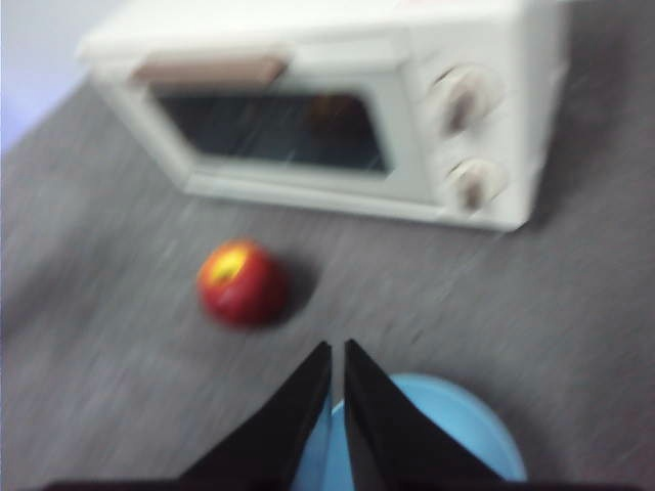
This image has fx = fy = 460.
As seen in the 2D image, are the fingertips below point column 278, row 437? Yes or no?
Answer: No.
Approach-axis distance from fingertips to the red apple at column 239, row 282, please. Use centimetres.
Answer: ~22.3 centimetres.
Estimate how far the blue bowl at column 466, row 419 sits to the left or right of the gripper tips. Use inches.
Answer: Right 3.0 inches.
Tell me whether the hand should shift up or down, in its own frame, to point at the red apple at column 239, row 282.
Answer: Down.
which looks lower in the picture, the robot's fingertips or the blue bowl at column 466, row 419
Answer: The blue bowl at column 466, row 419.
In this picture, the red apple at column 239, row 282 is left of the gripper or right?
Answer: Left.
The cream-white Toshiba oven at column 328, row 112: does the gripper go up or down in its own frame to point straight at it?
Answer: Up.
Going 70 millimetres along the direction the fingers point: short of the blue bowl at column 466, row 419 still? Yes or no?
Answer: Yes.
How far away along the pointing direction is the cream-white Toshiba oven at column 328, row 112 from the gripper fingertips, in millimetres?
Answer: ~255 millimetres.
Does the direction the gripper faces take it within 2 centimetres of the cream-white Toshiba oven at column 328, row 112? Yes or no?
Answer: No.
